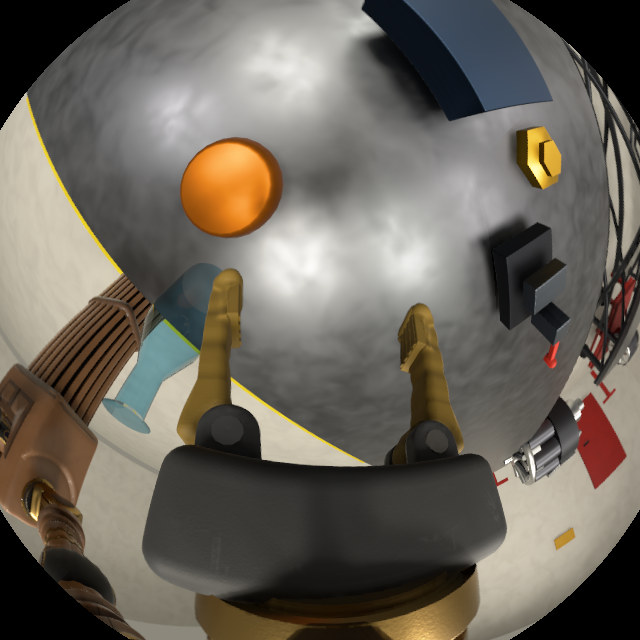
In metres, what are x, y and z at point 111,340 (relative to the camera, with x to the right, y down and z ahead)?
(-0.660, 0.065, 0.490)

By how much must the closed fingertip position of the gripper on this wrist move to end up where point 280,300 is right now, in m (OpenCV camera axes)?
(-0.054, -0.015, 0.144)

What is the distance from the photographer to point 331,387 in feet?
1.25

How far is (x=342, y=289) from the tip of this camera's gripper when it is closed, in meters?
0.14

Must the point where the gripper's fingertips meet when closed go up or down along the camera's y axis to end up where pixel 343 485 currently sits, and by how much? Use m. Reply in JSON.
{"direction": "down", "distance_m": 0.043}

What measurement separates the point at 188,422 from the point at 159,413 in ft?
9.98

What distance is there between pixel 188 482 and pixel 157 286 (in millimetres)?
315

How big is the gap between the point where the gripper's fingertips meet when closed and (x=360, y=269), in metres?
0.14

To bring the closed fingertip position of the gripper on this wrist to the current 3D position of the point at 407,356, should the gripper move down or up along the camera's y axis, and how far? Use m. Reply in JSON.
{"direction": "down", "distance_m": 0.029}

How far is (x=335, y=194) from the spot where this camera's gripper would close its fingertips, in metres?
0.14

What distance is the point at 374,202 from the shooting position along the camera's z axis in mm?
214

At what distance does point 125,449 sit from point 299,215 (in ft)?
22.02

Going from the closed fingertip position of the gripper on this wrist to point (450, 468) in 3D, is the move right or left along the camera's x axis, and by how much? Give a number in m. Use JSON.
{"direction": "right", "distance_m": 0.028}

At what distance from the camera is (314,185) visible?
0.20m

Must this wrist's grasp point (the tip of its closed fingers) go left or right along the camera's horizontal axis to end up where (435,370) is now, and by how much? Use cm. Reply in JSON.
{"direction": "right", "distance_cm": 4.9}

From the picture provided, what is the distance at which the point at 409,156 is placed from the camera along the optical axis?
0.597ft

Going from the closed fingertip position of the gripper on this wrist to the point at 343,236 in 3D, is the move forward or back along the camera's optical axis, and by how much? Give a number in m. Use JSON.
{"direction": "forward", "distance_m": 0.100}

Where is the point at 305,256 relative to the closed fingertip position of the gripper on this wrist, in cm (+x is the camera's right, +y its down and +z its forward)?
(-2.1, -6.3, 11.3)

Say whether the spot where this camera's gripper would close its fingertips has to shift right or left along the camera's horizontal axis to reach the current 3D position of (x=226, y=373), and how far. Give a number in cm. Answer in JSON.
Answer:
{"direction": "left", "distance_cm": 3.7}

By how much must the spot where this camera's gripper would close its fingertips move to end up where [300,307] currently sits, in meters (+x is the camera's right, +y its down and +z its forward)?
(-0.029, -0.006, 0.151)
